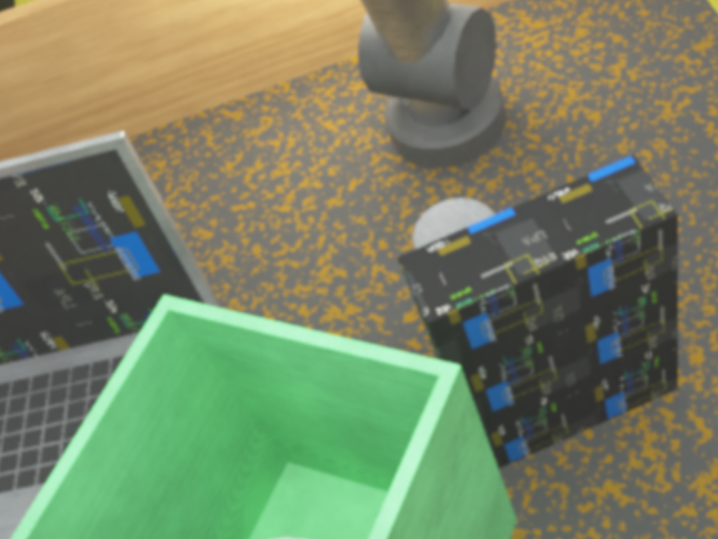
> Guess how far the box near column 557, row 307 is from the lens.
Maybe 57.0 cm.
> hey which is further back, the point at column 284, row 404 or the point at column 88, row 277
The point at column 88, row 277, by depth.
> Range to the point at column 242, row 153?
Approximately 99.3 cm.
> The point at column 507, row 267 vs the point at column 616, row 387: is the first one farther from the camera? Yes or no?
no
